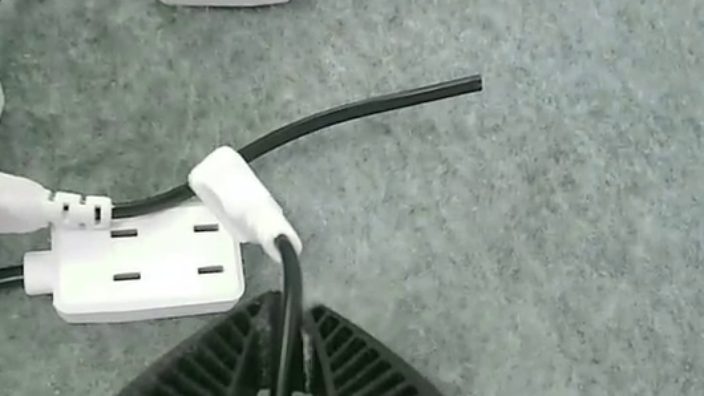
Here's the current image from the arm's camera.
**Question:** Which side edge, right or left, could the white rectangular socket block at column 166, row 263 reach only after the longer sideways trip?
**Answer:** right

**Question:** Would a person facing the camera need to reach to their right to get the white rectangular socket block at column 166, row 263?
**Answer:** yes

